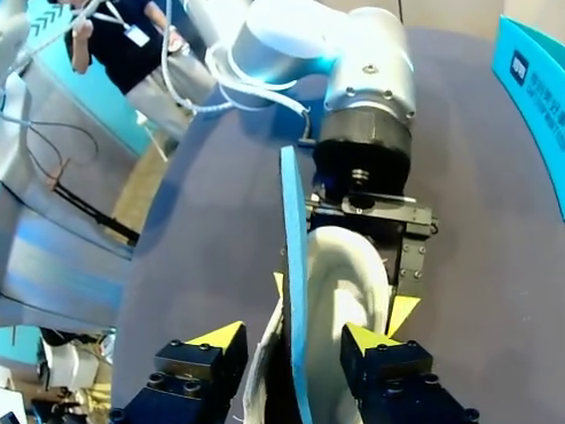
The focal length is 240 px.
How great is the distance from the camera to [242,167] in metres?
0.34

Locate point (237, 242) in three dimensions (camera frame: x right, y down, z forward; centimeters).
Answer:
(-5.4, 3.6, 28.7)

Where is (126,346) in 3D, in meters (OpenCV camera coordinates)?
(-0.246, 0.198, 0.271)

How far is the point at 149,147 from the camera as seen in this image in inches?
84.00

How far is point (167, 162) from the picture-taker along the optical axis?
1.83 meters

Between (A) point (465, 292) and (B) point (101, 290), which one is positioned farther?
(B) point (101, 290)

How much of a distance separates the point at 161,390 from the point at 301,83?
47.2 centimetres

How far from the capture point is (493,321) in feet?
0.48

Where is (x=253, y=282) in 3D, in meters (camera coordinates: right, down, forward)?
(-0.032, 0.077, 0.255)

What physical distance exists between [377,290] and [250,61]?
26.3 centimetres

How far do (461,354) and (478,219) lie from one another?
0.471ft

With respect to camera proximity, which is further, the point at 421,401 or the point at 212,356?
the point at 212,356

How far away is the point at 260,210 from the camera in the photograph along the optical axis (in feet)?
0.98

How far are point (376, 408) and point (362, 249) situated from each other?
7.9 cm

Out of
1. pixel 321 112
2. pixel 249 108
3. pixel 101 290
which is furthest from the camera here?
pixel 101 290

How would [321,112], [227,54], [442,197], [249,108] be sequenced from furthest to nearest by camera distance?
[321,112] → [249,108] → [227,54] → [442,197]

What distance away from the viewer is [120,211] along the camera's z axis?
71.66 inches

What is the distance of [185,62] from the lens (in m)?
1.00

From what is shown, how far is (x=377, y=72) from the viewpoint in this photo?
186 mm

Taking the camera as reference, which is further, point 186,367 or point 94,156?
point 94,156

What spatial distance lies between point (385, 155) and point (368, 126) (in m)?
0.02

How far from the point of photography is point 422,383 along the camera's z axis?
0.186ft

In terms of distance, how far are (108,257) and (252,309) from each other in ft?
1.95
